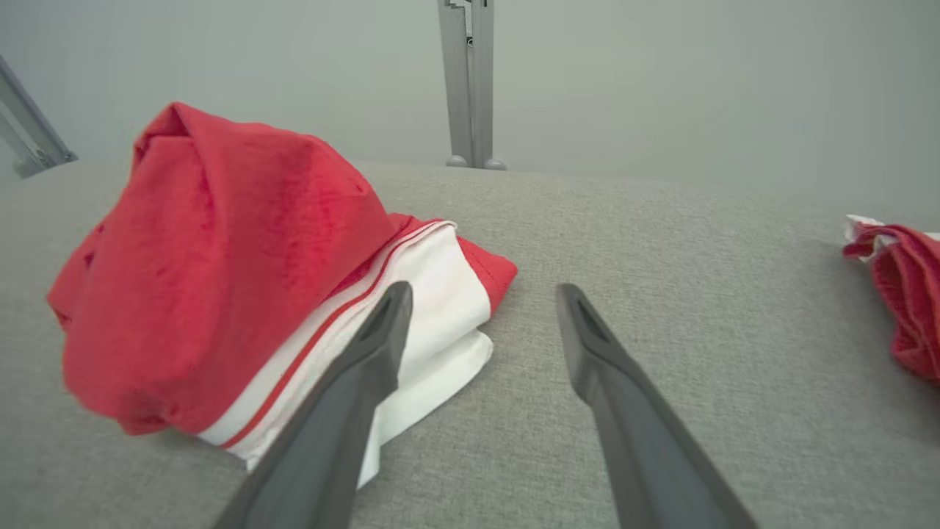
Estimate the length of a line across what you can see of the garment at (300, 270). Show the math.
Real size ≈ 13.5 cm
Endpoints: (202, 440), (358, 172)
Size in pixels = √((358 − 202)² + (440 − 172)²) = 310 px
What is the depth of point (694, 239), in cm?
25.4
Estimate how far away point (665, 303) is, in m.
0.209
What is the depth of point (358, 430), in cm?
7.2
